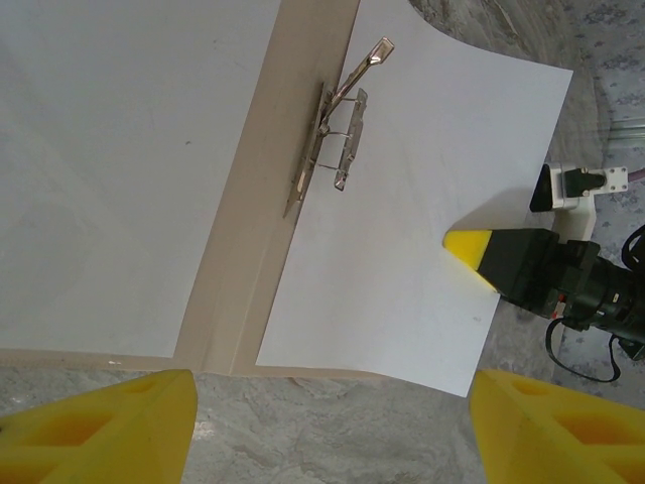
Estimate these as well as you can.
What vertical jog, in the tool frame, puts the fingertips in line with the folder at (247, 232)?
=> 29 mm down
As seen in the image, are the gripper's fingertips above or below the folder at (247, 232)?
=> below
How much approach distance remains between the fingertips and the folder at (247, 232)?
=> 155 mm
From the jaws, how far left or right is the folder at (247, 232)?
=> 53 mm left
